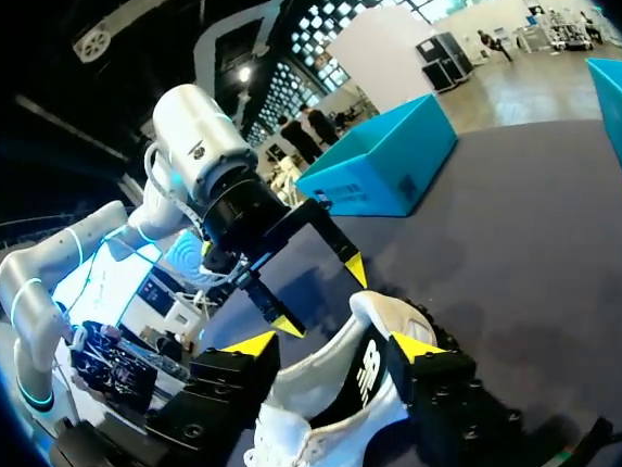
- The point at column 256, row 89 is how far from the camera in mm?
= 6221
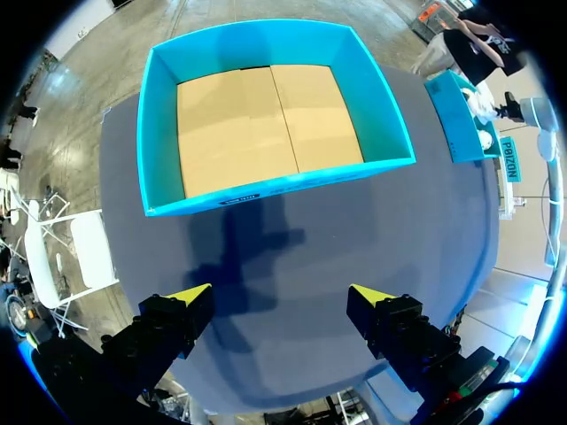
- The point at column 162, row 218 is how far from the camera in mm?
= 305
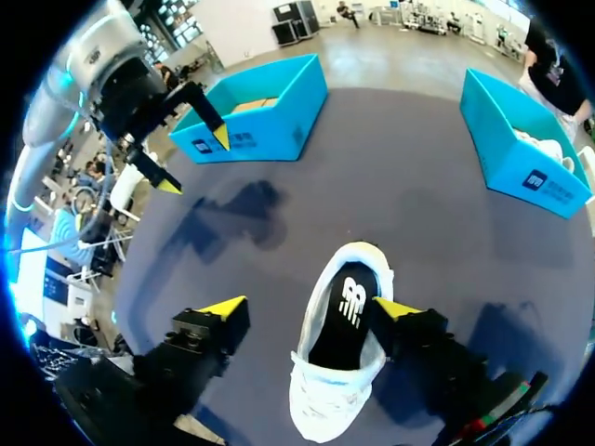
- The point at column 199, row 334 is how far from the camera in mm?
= 62
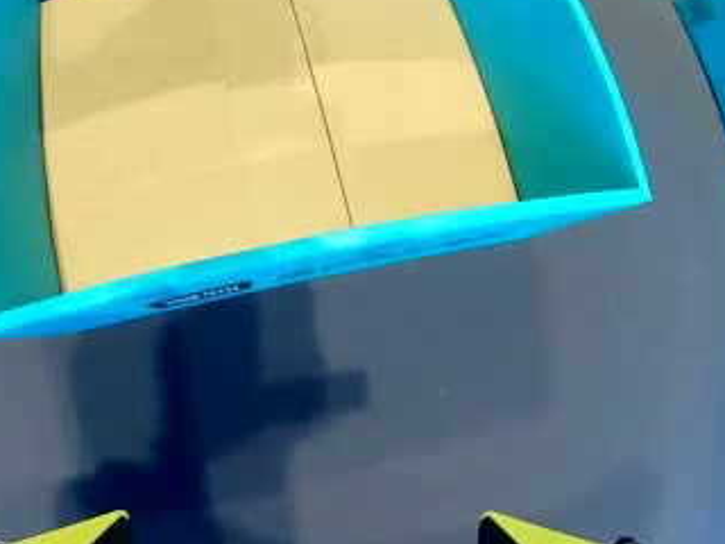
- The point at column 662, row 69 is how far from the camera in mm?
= 470
